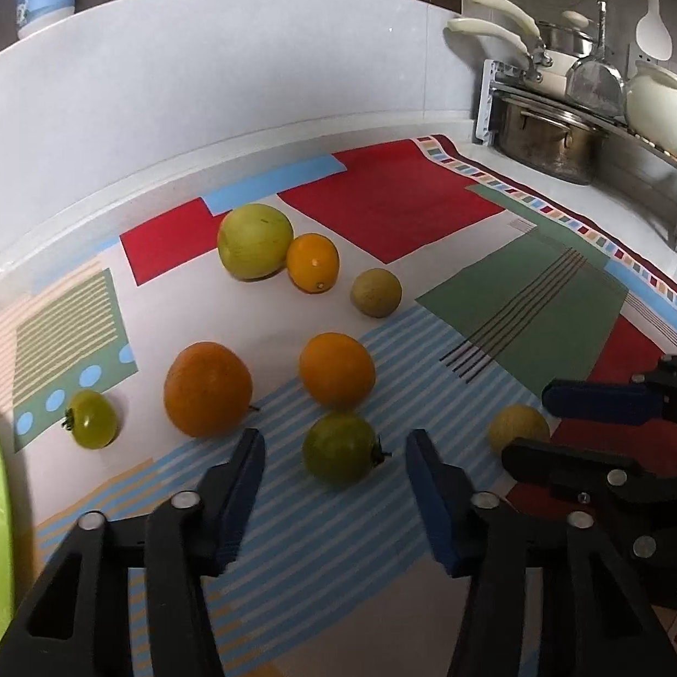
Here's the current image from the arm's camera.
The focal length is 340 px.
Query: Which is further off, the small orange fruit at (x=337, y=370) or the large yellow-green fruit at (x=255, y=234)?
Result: The large yellow-green fruit
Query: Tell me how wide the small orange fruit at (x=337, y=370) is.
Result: 3.0 cm
